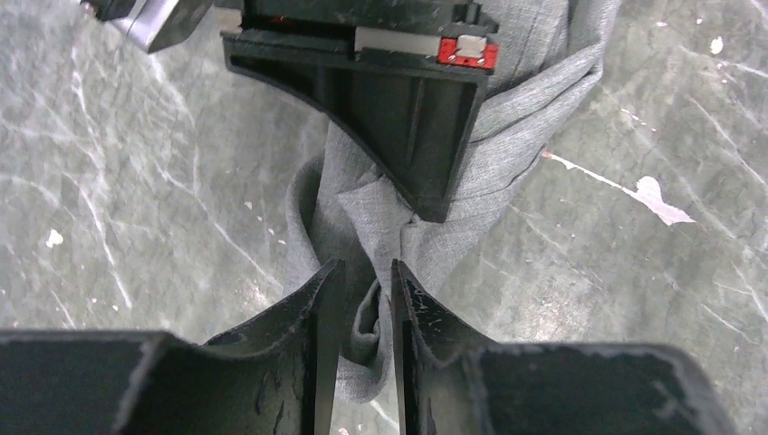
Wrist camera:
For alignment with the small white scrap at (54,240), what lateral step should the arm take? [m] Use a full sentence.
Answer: Lining my fingers up with the small white scrap at (54,240) takes a sideways move of 0.21m to the left.
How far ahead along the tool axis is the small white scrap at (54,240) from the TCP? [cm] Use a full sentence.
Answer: The remaining forward travel before the fingers are even with the small white scrap at (54,240) is 7cm.
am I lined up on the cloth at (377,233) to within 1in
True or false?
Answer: true
